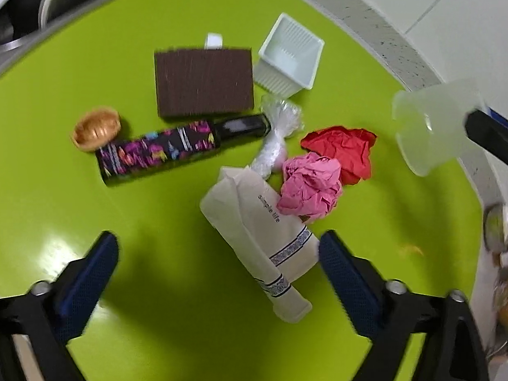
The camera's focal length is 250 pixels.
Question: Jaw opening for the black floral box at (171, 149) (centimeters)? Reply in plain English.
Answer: Side to side, the width of the black floral box at (171, 149) is about 2.3 centimeters.

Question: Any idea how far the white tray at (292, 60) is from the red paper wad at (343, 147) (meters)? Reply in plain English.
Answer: The estimated distance from the red paper wad at (343, 147) to the white tray at (292, 60) is 0.119 meters.

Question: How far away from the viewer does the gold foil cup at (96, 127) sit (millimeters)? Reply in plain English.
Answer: The distance from the camera to the gold foil cup at (96, 127) is 161 millimeters.

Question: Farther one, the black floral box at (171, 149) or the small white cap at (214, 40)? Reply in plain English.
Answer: Comparing how far the black floral box at (171, 149) and the small white cap at (214, 40) are from the camera, the farther is the small white cap.

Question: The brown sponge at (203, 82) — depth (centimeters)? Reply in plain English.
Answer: Looking through the camera, the brown sponge at (203, 82) is about 16.9 centimeters away.

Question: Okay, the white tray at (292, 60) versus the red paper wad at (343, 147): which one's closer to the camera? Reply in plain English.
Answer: Of the red paper wad at (343, 147) and the white tray at (292, 60), the one nearer the lens is the red paper wad.

